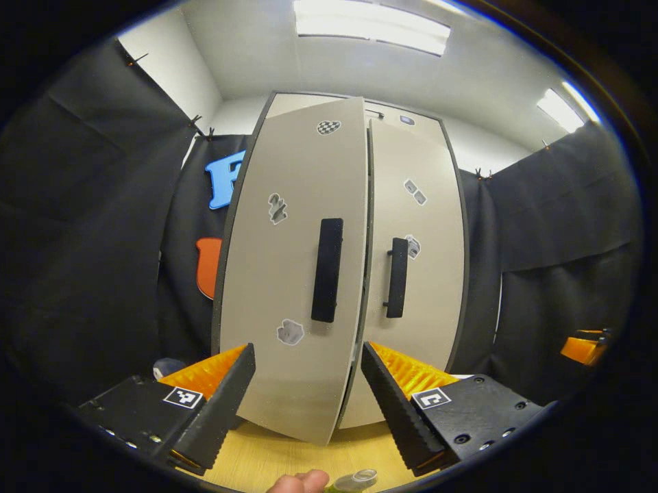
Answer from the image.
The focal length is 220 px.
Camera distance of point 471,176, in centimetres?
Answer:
106.9 centimeters
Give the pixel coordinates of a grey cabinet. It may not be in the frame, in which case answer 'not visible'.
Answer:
347,226
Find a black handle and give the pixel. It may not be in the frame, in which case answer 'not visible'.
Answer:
327,270
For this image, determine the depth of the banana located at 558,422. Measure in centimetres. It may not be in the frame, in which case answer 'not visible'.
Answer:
not visible
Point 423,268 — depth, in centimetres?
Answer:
35.4 centimeters
